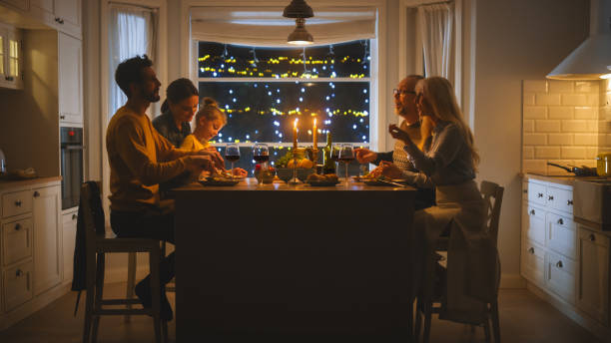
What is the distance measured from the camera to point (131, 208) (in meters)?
2.90

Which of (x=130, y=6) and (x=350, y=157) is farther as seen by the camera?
(x=130, y=6)

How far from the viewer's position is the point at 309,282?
265 centimetres

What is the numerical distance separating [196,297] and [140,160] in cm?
78

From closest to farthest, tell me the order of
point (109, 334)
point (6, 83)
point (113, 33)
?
point (109, 334), point (6, 83), point (113, 33)

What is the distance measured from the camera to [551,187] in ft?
12.8

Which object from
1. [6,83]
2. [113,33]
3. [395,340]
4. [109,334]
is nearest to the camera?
[395,340]

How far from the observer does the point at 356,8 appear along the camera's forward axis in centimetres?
509

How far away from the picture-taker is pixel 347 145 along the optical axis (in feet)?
9.61

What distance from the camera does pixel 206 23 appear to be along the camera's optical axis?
514cm

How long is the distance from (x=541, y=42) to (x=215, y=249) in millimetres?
3353

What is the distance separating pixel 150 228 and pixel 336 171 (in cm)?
108

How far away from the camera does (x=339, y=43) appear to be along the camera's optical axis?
532cm

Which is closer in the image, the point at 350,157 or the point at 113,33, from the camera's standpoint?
the point at 350,157

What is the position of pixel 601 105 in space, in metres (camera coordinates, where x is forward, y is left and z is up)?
(4.40, -2.40, 0.54)

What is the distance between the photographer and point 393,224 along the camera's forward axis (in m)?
2.63

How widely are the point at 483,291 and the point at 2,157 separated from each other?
135 inches

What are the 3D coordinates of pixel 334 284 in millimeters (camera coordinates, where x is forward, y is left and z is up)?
(2650, -144, -553)

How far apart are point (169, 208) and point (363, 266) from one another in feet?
3.74

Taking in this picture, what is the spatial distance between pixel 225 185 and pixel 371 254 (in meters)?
0.80

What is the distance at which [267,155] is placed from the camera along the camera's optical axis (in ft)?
9.68

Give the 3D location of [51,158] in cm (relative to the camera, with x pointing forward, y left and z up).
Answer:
(421, 197, 10)

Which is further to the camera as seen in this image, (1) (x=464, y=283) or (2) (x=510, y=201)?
(2) (x=510, y=201)
